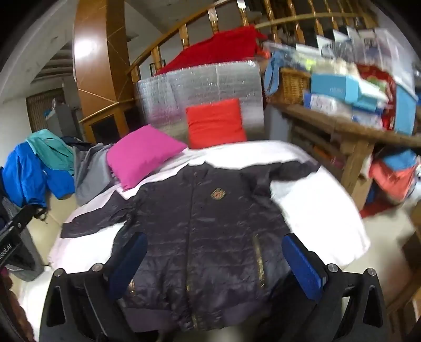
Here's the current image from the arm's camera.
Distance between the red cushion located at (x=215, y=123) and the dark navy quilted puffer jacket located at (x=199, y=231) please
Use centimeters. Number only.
85.6

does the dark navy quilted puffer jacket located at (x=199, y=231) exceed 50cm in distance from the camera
No

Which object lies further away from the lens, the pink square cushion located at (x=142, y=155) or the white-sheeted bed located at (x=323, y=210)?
pink square cushion

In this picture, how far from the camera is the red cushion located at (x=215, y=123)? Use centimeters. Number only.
106.8

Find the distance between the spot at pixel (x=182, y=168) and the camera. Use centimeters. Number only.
71.4

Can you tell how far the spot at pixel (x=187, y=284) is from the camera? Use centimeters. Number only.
31.7

